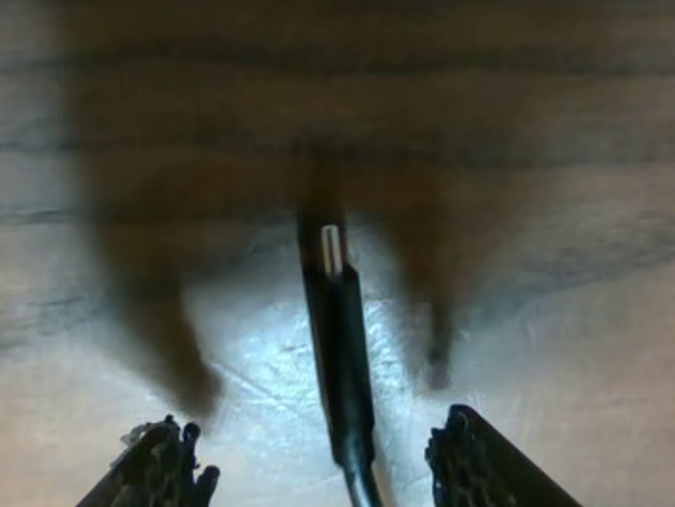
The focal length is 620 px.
the point at x=14, y=115 → the point at x=121, y=286 length (cm): 2.8
Euclidean the point at x=490, y=182–the point at x=549, y=356 (cm): 3.3
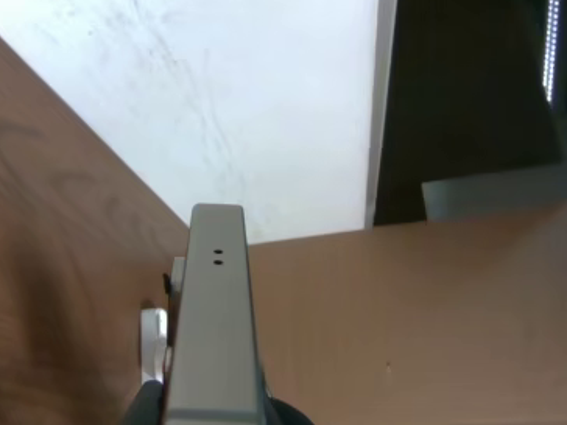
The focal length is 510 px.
the point at x=264, y=271 → the point at x=69, y=315 length (cm): 66.0
Euclidean the point at x=147, y=189–the point at x=478, y=231 (cm): 67.7
